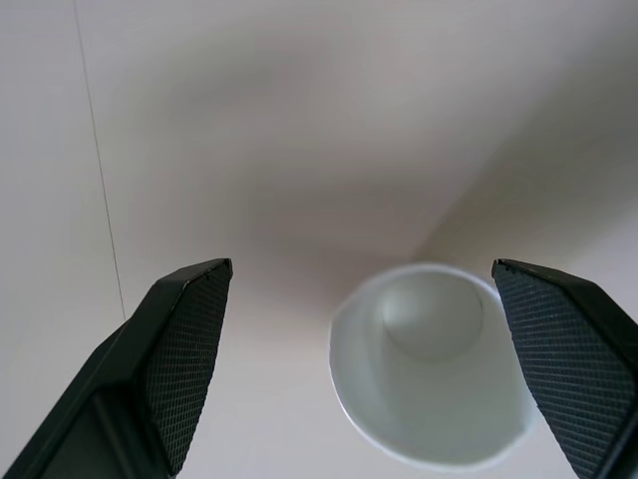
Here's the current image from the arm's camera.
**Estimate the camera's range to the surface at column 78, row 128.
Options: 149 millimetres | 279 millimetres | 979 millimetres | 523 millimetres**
279 millimetres

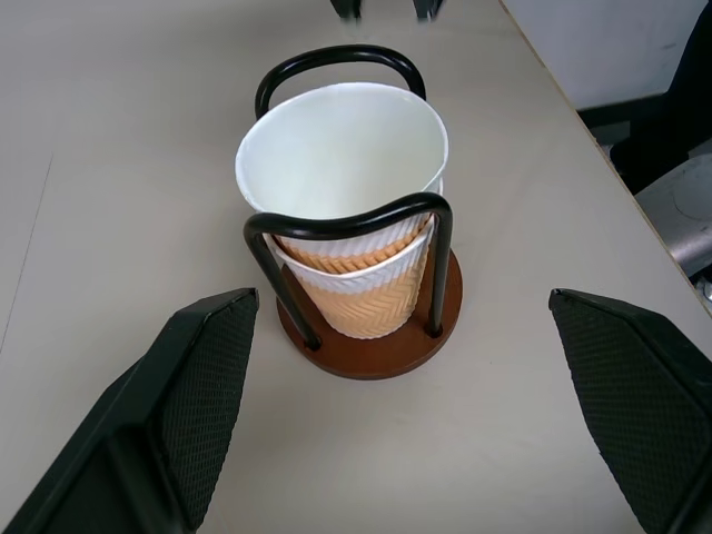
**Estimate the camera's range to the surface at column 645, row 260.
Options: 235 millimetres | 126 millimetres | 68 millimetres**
235 millimetres

